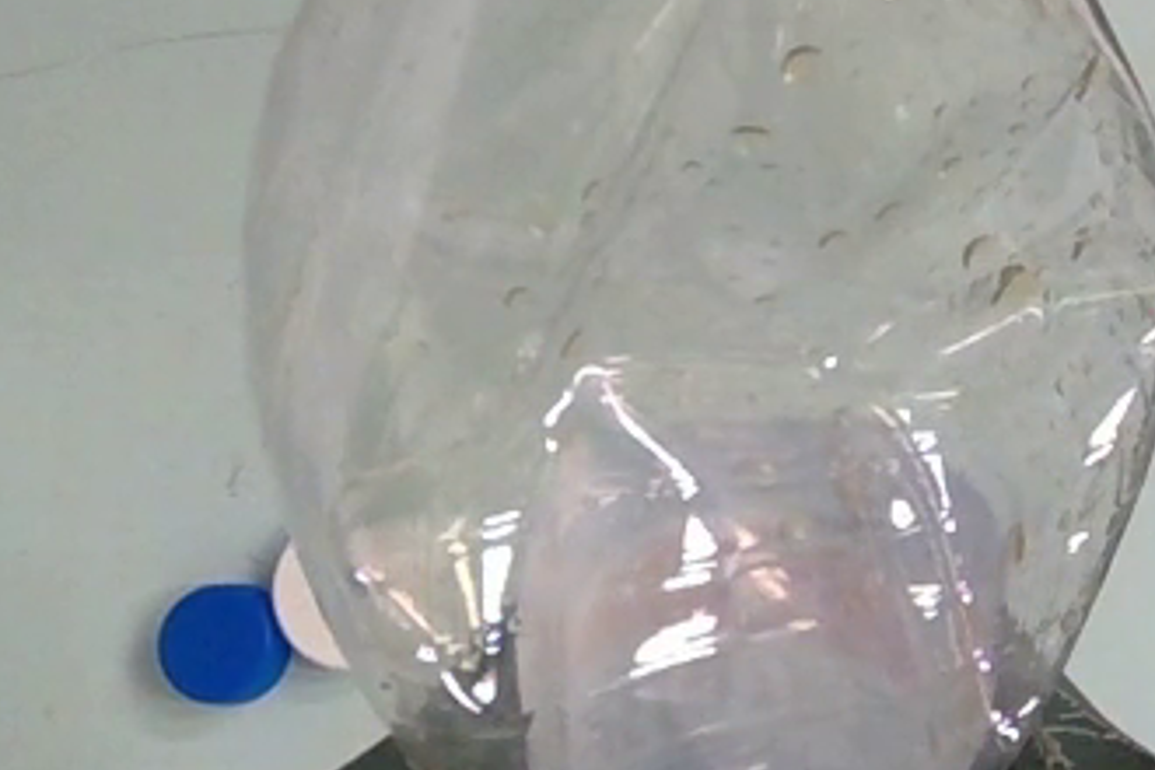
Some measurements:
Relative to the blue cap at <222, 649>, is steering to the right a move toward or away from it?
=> away from
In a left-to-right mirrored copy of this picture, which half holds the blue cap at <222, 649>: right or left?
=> right
